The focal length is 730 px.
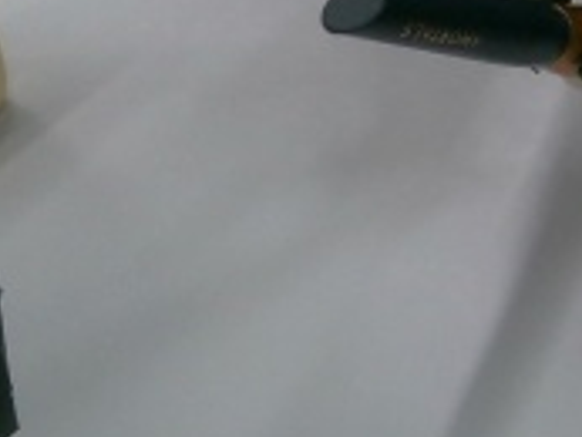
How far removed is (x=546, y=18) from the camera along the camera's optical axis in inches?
7.29

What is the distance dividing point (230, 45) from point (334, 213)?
130 mm

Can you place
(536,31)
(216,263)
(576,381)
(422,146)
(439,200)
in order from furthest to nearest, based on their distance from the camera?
(422,146)
(439,200)
(216,263)
(576,381)
(536,31)

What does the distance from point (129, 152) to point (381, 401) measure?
0.150m

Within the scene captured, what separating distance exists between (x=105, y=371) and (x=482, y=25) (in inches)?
5.69

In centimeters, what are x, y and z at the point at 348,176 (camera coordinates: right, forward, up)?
(2.2, 28.8, 1.6)

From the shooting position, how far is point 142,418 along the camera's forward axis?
209 mm

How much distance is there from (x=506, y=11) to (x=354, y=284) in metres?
0.105

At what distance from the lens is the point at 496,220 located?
0.270 metres

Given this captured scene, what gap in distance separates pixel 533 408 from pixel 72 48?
27.0 cm

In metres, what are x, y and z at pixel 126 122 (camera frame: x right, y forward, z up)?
(-0.071, 0.314, 0.041)

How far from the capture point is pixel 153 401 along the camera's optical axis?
0.212 metres

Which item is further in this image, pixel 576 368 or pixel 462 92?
pixel 462 92

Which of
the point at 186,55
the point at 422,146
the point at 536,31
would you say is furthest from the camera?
the point at 186,55

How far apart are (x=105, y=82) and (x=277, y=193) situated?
11.1 centimetres

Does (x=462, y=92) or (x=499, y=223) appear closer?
(x=499, y=223)

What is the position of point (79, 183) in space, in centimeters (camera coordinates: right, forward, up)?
(-8.3, 28.5, 1.4)

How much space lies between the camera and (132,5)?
1.286 feet

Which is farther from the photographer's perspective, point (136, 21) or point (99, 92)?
point (136, 21)

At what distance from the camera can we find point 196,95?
1.080ft

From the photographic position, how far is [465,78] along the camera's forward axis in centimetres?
34.0

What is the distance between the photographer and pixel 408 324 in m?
0.235

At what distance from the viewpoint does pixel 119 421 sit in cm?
20.7
